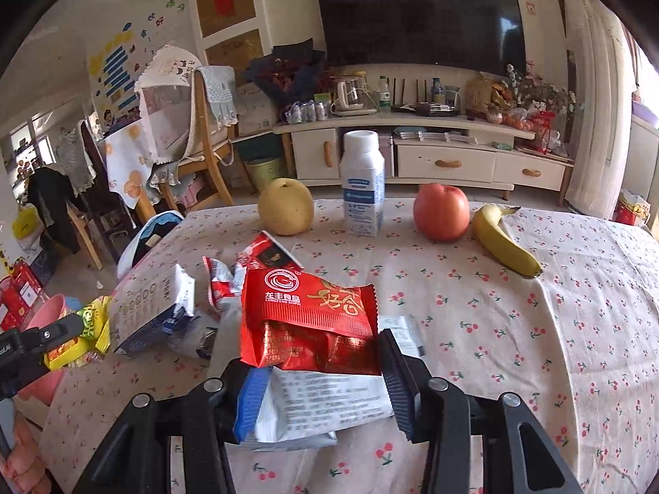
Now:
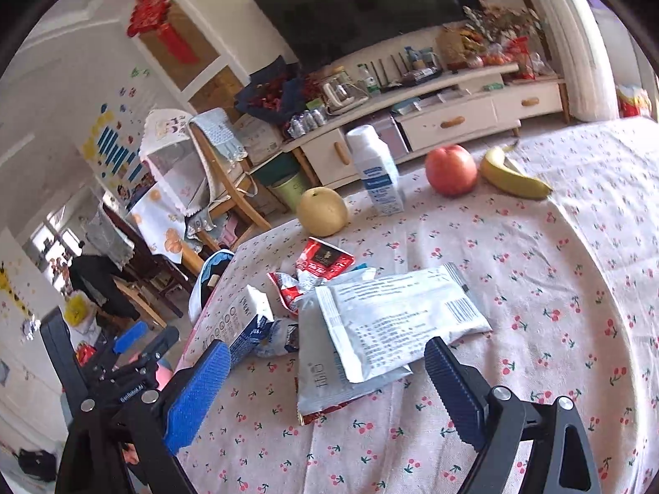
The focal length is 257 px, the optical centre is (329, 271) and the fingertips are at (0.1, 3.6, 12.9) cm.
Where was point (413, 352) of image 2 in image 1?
[344, 421]
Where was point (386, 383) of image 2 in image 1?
[302, 447]
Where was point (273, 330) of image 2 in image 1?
[190, 326]
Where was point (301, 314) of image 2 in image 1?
[223, 322]
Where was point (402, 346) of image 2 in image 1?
[333, 412]
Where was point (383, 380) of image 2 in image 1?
[299, 444]
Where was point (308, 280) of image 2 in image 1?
[244, 280]
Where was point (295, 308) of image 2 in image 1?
[220, 309]
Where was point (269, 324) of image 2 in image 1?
[187, 317]
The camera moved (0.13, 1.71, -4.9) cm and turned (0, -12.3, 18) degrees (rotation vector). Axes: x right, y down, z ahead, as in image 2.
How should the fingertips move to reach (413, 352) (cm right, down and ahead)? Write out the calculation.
Same point in image 1: (344, 421)
Lens distortion: too large to triangulate
Depth ≈ 17.4 cm
Right of the camera ≈ 6.1 cm
Down from the camera ≈ 5.9 cm
From the fingertips = (right, down, depth) - fingertips = (6.1, 5.9, 17.4) - (0.1, 3.6, 12.9) = (6.0, 2.3, 4.5) cm
Between the fingers? no
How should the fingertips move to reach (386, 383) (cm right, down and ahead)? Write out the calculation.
Same point in image 1: (302, 447)
Lens distortion: too large to triangulate
Depth ≈ 19.6 cm
Right of the camera ≈ 4.8 cm
Down from the camera ≈ 9.3 cm
From the fingertips = (right, down, depth) - fingertips = (4.8, 9.3, 19.6) - (0.1, 3.6, 12.9) = (4.7, 5.7, 6.7) cm
Between the fingers? no
